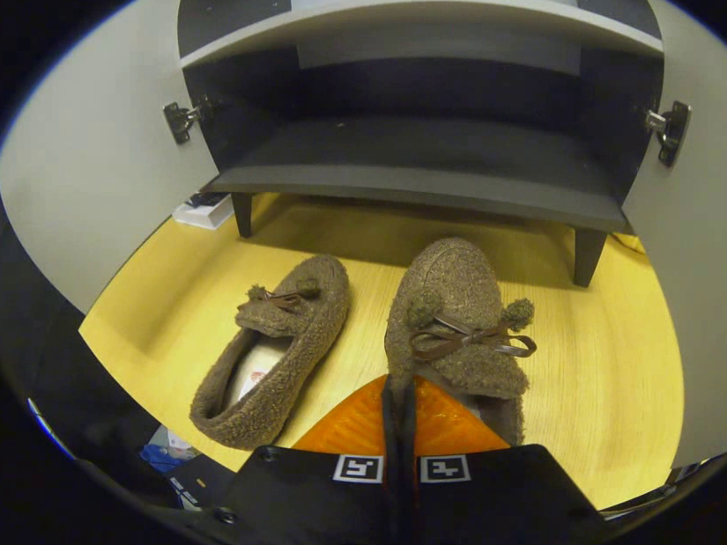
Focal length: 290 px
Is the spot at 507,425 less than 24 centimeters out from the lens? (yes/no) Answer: yes
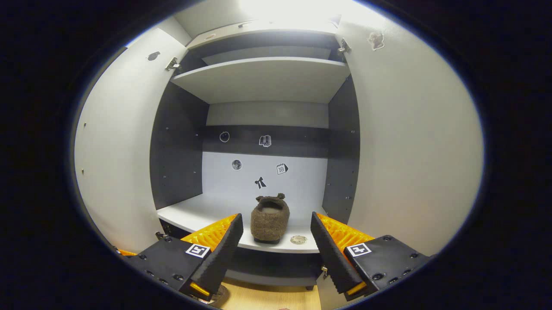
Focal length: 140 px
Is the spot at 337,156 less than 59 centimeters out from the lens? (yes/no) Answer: yes
